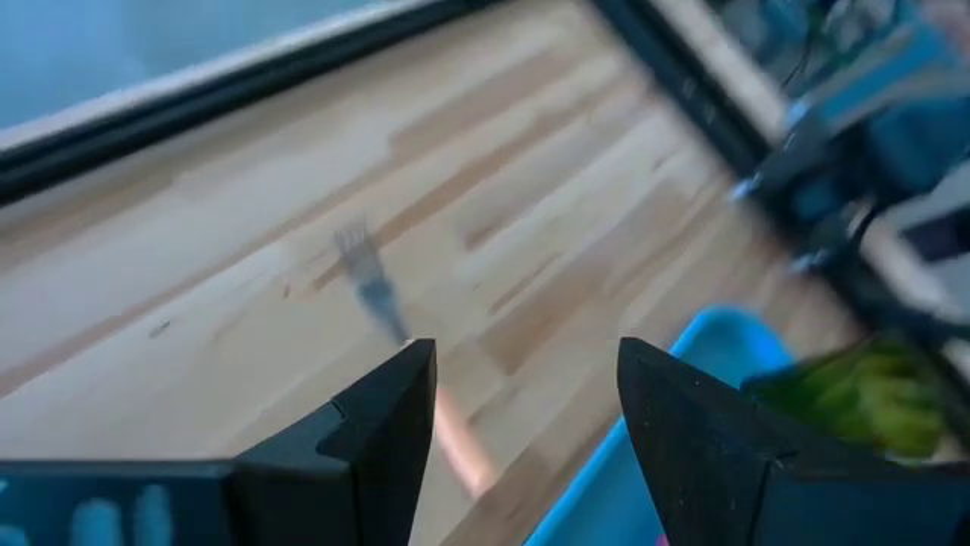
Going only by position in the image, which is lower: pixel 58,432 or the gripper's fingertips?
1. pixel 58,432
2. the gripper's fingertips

1.

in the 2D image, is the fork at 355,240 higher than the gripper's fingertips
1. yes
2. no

1.

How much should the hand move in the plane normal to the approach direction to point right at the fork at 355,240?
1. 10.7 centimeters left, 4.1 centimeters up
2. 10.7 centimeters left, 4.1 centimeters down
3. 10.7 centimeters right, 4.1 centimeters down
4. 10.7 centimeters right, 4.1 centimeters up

2.

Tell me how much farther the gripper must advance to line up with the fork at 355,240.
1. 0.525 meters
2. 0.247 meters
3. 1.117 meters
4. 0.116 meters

2.

